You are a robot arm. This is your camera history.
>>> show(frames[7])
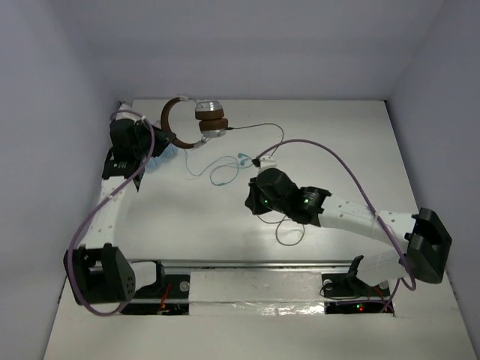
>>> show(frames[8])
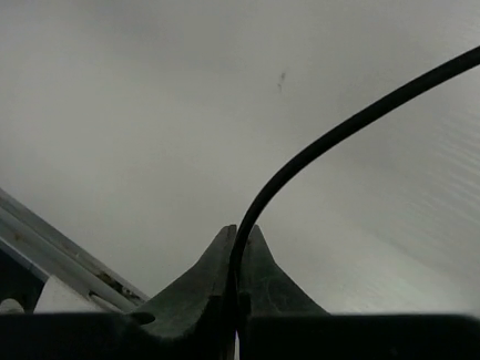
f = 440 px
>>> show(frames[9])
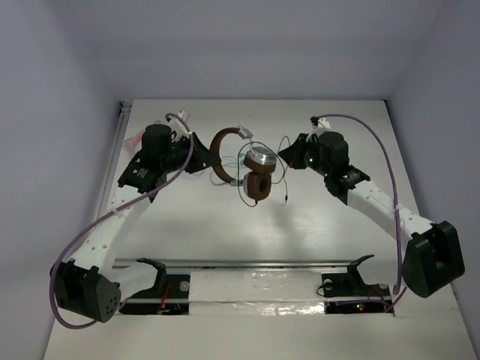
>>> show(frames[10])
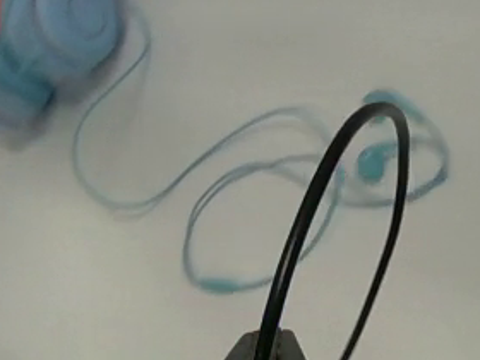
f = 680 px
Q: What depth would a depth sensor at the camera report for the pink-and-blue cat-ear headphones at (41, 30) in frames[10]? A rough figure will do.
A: 50 cm
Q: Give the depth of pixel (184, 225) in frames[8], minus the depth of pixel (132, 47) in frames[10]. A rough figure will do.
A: -23 cm
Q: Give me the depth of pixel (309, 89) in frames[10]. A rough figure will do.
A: 42 cm
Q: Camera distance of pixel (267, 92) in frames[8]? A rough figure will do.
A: 29 cm
